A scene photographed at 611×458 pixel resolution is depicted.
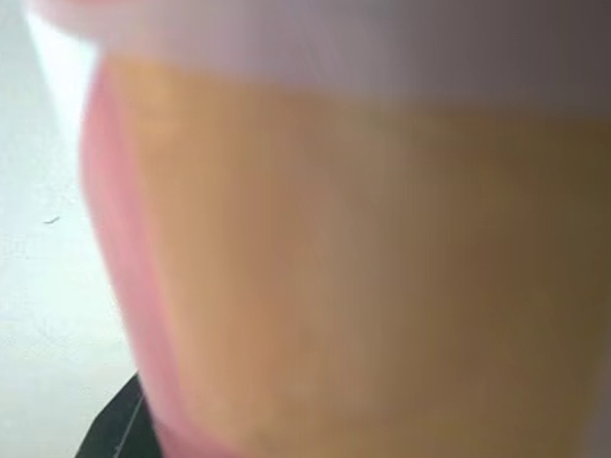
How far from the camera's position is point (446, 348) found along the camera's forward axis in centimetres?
4.7

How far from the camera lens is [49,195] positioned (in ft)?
0.454

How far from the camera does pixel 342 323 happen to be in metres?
0.049

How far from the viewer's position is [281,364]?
5.3cm

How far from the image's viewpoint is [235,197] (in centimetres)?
5.3

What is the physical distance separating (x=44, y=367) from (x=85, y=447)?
0.176 ft

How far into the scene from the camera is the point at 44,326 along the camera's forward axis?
0.410 feet

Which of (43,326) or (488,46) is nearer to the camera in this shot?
(488,46)

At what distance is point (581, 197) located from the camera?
1.68 inches

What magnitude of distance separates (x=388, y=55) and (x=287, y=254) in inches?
0.69

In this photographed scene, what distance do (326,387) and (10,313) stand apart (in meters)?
0.096

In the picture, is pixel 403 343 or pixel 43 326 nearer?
pixel 403 343

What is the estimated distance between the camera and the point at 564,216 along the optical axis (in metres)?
0.043

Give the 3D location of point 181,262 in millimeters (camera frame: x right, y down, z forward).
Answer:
(-11, 3, 57)

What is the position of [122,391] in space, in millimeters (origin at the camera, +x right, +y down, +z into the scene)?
(-24, 22, 85)

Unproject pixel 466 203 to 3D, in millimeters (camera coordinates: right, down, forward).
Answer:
(12, -2, 45)

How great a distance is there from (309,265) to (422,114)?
15 mm

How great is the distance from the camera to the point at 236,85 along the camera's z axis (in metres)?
0.052

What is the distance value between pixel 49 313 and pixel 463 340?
0.101m

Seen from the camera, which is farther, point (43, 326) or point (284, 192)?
point (43, 326)
